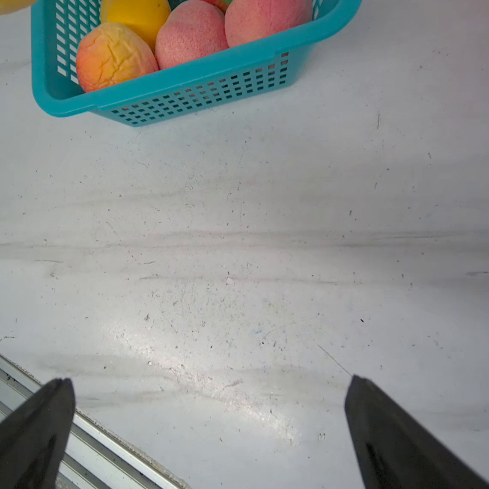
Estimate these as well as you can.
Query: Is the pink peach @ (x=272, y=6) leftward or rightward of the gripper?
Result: Right.
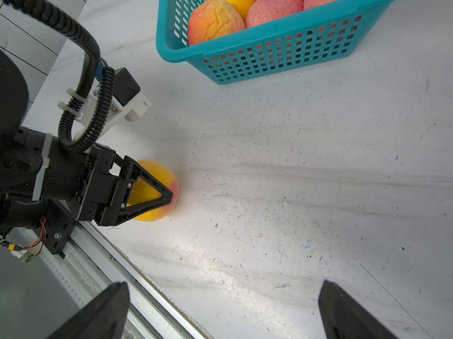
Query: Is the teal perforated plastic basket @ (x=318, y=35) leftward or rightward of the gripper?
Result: Right.
